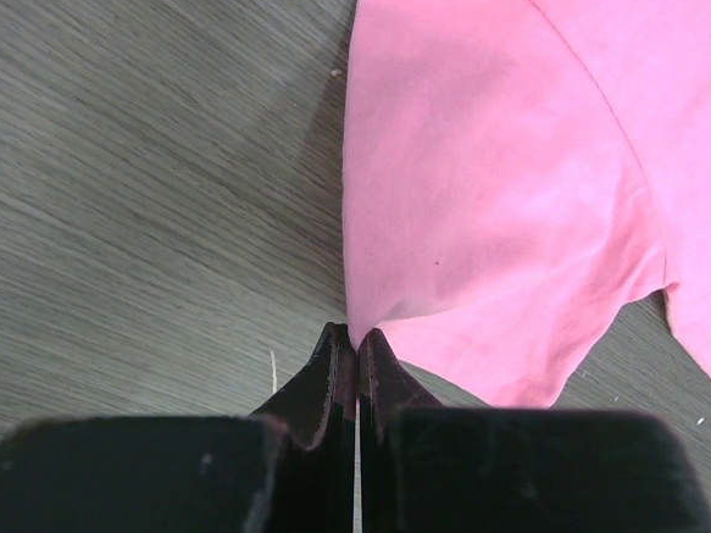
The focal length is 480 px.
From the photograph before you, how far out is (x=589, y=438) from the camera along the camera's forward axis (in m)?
0.033

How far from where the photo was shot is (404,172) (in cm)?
18.6

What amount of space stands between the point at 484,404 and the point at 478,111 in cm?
14.3

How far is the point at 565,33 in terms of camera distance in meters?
0.188

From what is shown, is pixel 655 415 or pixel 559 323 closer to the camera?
pixel 559 323

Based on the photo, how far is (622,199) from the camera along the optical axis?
220mm

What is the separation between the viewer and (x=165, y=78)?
160mm

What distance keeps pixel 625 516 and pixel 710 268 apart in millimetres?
281

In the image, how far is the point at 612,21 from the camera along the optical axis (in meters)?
0.191

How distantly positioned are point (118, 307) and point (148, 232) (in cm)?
3.2

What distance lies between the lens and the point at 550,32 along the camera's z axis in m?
0.187

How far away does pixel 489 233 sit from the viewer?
20.1cm

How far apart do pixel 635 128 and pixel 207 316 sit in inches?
7.96

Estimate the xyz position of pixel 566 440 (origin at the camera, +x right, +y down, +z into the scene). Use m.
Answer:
(0.015, 0.012, 0.033)

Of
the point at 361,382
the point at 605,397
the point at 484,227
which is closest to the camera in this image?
the point at 361,382

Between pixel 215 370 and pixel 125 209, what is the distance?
7.4cm

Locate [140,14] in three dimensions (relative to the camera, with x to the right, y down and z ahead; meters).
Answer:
(-0.067, -0.079, 0.153)

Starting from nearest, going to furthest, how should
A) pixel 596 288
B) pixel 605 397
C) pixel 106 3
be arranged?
pixel 106 3 < pixel 596 288 < pixel 605 397

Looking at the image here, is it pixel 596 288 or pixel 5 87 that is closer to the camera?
pixel 5 87

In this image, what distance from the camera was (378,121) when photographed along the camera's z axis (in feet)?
0.586

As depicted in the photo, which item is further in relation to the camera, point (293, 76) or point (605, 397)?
point (605, 397)

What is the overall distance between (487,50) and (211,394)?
0.580 feet

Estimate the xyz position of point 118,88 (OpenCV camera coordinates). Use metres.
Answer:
(-0.077, -0.058, 0.158)
